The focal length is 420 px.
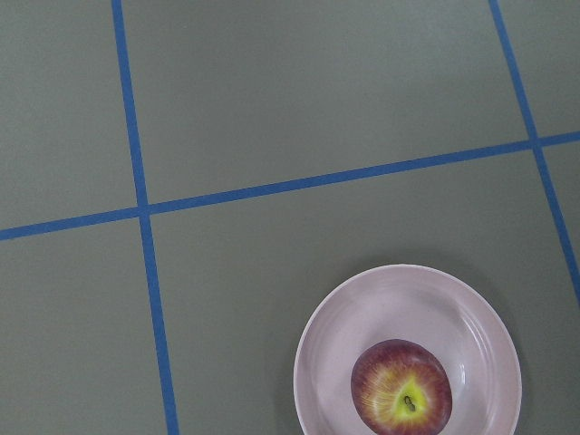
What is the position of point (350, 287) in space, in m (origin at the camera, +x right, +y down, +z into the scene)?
(0.055, 0.062, 0.383)

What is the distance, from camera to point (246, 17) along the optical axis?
445 mm

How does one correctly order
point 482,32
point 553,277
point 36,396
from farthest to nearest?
point 482,32, point 553,277, point 36,396

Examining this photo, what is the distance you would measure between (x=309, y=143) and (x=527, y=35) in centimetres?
27.2

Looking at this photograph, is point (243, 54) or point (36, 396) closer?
point (36, 396)

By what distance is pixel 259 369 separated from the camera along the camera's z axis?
38.7 centimetres

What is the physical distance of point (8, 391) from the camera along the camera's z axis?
1.225ft

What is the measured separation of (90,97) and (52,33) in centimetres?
8.3

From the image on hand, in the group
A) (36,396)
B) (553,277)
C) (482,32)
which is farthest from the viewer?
(482,32)

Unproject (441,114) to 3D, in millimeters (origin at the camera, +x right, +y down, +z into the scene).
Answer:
(158, -109, 437)

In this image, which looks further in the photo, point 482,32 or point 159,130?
point 482,32

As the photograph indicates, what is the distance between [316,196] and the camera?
41.7 centimetres

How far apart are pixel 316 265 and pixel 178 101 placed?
216 millimetres

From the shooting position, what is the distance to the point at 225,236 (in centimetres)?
40.6

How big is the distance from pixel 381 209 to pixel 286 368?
6.96 inches

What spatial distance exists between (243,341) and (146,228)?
0.141 metres

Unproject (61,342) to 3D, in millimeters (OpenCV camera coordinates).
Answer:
(-209, 112, 383)

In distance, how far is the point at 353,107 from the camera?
1.424 feet

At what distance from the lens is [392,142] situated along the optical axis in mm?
430

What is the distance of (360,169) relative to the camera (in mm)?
424

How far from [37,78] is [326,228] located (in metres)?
0.329

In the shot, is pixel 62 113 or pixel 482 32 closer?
pixel 62 113

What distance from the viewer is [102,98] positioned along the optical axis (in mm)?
423
